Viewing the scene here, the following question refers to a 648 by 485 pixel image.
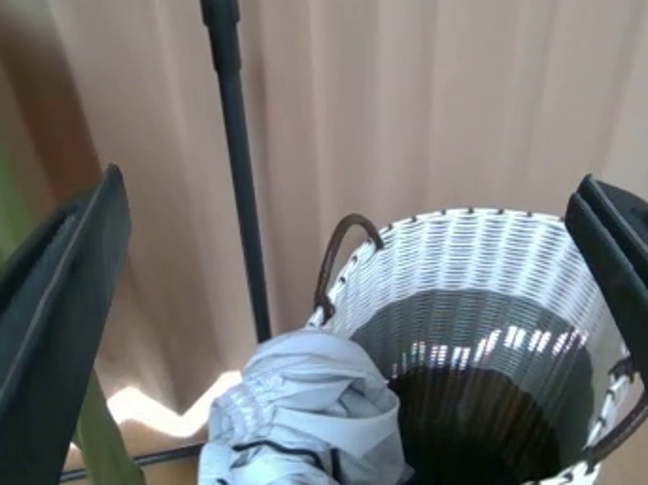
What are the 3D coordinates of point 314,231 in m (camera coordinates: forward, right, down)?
(0.947, -0.014, -0.018)

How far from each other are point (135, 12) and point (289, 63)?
0.636ft

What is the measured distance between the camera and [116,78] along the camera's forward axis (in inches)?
27.63

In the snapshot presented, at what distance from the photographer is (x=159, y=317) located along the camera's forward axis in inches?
38.09

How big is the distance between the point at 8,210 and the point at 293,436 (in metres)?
0.304

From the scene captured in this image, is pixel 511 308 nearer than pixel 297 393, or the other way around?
pixel 297 393

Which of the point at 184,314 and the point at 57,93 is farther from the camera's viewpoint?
the point at 184,314

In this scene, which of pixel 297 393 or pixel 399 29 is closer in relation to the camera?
pixel 297 393

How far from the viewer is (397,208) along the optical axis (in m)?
0.922

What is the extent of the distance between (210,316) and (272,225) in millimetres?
196

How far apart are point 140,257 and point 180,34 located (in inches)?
13.48

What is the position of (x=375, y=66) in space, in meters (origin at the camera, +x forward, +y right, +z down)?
(0.802, 0.068, -0.231)

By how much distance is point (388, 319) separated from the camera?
872 millimetres

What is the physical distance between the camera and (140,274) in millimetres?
902

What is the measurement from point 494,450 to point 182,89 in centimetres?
69.2

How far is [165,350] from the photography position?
3.345ft

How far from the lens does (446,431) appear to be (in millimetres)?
979

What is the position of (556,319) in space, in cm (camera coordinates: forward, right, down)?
(84.6, 31.7, 10.5)

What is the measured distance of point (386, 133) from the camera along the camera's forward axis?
86.8cm

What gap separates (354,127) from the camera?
852mm

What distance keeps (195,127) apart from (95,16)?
17.6 cm
